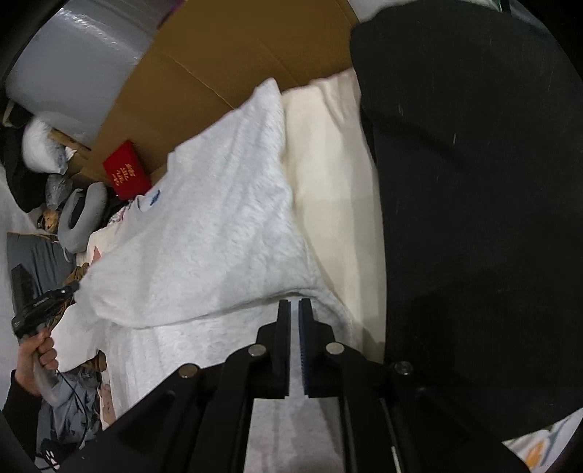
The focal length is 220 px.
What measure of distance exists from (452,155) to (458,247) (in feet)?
0.182

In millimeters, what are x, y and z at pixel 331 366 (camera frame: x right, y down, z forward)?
(19, 51, 83)

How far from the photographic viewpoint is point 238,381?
6.7cm

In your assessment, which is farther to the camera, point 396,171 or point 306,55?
point 306,55

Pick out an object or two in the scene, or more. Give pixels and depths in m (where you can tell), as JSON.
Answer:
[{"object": "cream garment", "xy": [328, 175]}, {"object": "black garment", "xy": [474, 204], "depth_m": 0.086}]

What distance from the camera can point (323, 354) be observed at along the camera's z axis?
0.289 feet

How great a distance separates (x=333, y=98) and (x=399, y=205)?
0.398ft

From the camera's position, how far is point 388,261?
0.371 feet

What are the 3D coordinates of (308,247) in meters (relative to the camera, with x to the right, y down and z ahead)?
(0.013, 0.001, 0.138)

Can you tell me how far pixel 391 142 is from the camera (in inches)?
4.90

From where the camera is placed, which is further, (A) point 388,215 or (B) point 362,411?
(A) point 388,215

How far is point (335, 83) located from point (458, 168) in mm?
148

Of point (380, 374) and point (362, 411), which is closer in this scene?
point (362, 411)

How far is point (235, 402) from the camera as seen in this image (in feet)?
0.186

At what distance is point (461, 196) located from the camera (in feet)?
0.304

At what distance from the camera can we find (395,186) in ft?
0.390

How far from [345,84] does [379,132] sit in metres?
0.083

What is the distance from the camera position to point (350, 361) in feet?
0.265
